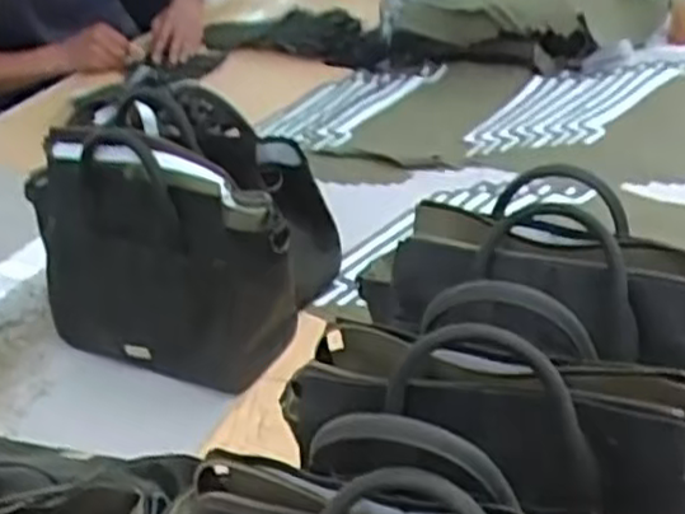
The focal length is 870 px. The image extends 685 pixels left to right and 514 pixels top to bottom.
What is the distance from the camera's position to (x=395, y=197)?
114.1cm

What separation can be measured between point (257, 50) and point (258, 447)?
889mm

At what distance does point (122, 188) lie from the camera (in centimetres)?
78.3

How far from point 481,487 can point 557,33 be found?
1.07 metres

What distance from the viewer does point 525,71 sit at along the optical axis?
131.5 centimetres

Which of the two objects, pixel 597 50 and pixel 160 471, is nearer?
pixel 160 471

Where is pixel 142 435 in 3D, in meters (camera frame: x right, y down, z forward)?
(-0.187, 0.167, 0.819)

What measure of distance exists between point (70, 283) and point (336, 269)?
28.2 cm

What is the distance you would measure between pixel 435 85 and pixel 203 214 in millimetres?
684

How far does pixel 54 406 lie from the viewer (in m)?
0.84

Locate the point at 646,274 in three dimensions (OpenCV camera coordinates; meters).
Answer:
(0.209, 0.012, 0.593)

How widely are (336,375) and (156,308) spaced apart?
32.8 cm

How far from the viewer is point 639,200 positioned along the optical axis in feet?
3.48

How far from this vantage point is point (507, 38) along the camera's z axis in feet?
4.37

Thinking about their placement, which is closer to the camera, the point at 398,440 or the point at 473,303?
the point at 398,440

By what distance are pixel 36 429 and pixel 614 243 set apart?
54.5 centimetres

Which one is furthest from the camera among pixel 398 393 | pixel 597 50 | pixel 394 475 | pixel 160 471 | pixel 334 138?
pixel 597 50

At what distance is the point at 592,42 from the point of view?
1.40m

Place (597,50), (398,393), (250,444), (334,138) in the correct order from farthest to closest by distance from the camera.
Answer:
1. (597,50)
2. (334,138)
3. (250,444)
4. (398,393)

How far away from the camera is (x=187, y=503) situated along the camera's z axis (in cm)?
50.2

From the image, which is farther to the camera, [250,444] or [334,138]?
[334,138]

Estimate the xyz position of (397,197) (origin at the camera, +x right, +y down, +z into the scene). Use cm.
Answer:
(7.2, -7.8, 114.2)

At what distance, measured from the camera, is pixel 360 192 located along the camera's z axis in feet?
3.78
